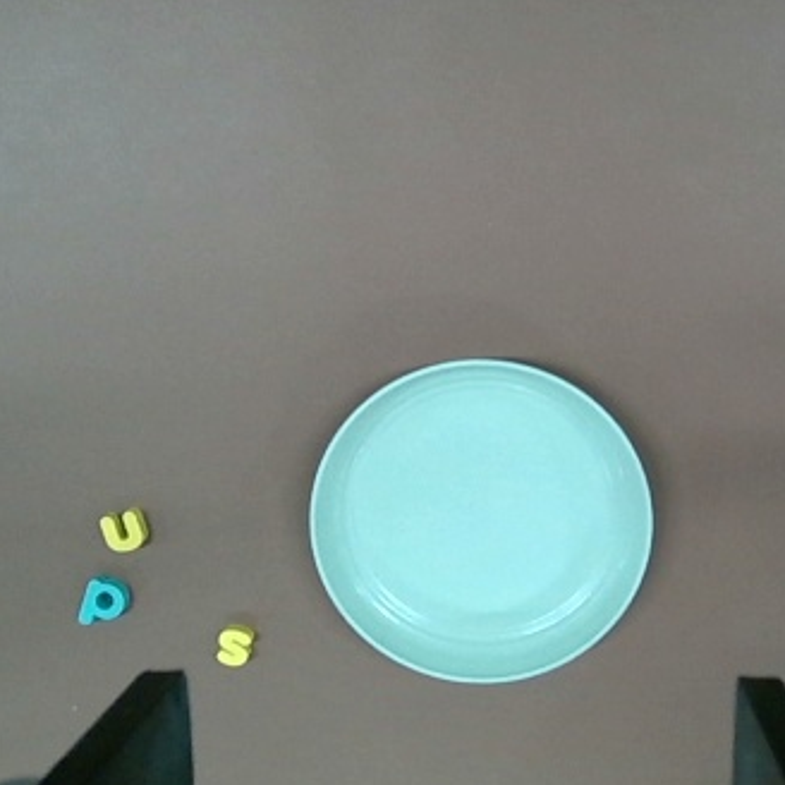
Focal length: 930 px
the blue plate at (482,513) forward offset from the gripper tips along the tool axis:
0.385 meters.
